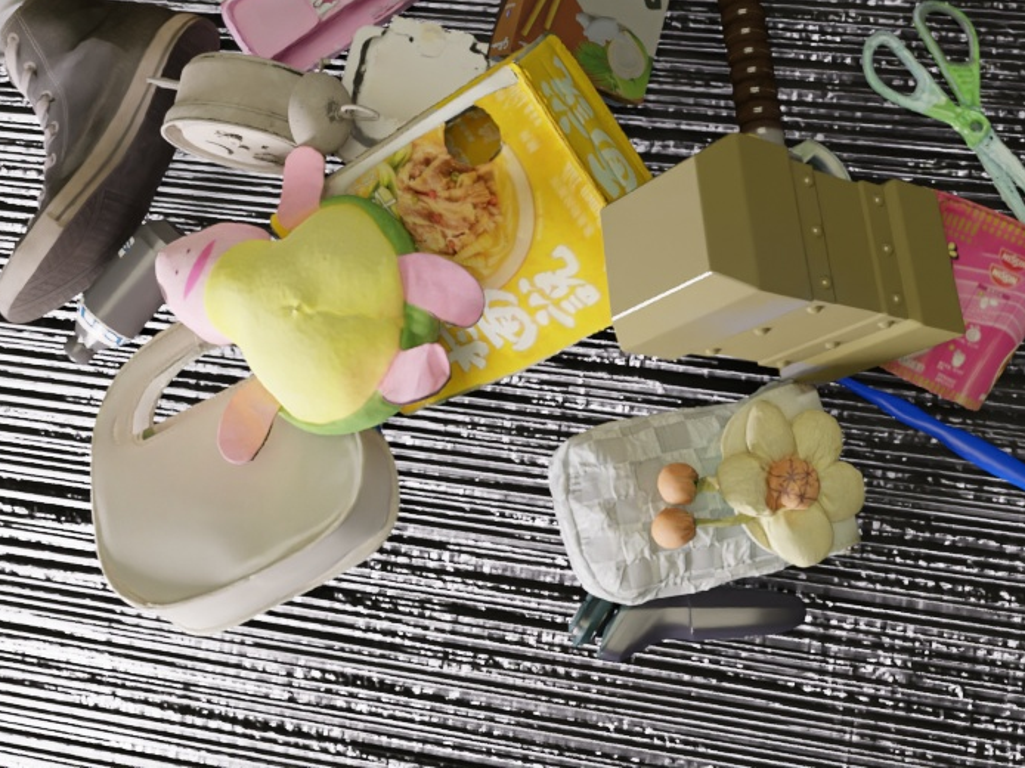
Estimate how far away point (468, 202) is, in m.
0.786
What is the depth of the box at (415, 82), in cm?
87.5
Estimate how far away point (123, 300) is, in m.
0.885
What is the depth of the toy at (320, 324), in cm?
80.5
